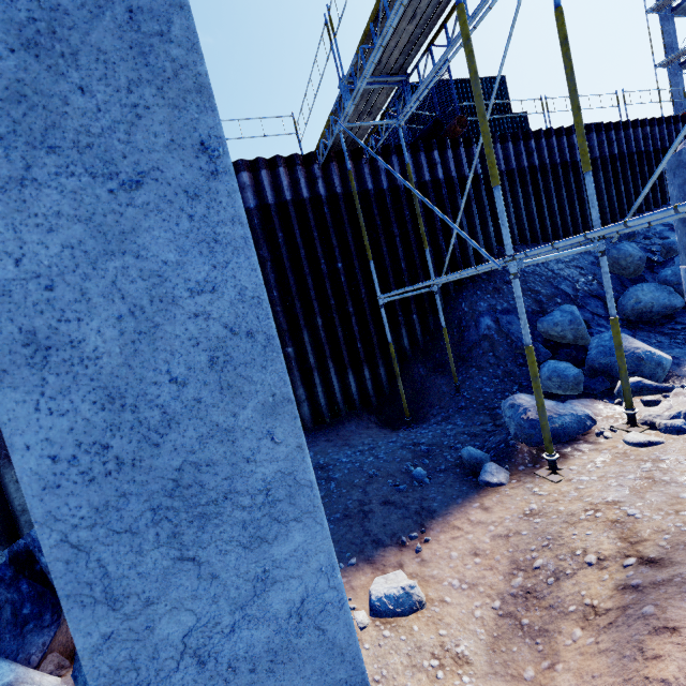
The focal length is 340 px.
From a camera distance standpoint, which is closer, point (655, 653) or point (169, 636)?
point (169, 636)

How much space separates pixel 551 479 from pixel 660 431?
65.9 inches

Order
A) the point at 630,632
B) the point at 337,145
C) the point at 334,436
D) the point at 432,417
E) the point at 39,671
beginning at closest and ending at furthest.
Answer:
the point at 630,632 < the point at 39,671 < the point at 432,417 < the point at 334,436 < the point at 337,145

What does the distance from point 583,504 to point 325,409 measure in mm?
6996

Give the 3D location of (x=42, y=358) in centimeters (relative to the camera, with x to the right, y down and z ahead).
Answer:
(-65, 3, 74)

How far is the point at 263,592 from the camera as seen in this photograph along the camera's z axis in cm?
88

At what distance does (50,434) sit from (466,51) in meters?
5.19

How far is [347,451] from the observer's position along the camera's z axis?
300 inches

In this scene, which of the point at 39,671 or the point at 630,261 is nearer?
the point at 39,671

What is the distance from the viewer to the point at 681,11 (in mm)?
26312

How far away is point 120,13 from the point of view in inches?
30.6

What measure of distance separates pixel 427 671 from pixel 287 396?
3.28 m

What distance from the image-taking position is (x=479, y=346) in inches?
378

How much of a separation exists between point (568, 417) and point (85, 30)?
624 cm

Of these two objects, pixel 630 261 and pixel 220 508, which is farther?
pixel 630 261

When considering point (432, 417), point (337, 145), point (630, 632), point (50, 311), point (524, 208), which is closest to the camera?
point (50, 311)

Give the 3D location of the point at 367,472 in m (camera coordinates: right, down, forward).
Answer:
(0.45, 2.42, 6.43)

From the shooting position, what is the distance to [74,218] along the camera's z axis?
0.75 metres

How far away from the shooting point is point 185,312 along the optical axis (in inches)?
32.4

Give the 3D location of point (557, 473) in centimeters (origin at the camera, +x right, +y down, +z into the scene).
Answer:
(270, 164, 432)

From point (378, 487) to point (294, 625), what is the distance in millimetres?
5225

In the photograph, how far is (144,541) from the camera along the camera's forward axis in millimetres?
801

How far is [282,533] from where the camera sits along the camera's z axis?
896 mm
